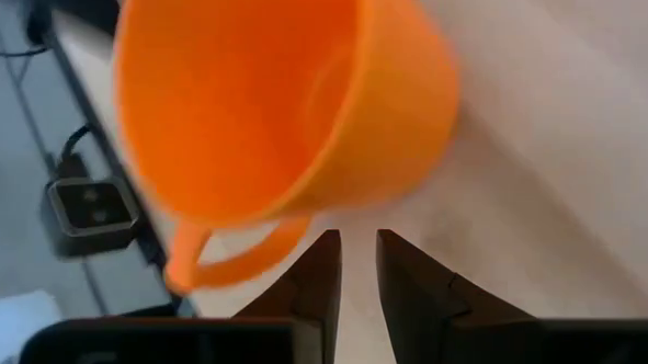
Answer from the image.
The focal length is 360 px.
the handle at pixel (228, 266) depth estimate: 13.3 cm.
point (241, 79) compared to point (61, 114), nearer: Point (241, 79).
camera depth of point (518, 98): 12.9 cm.
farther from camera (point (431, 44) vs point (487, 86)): Point (487, 86).
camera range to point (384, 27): 6.9 cm.
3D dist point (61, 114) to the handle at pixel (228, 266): 30.9 cm.
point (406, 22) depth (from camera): 8.1 cm.
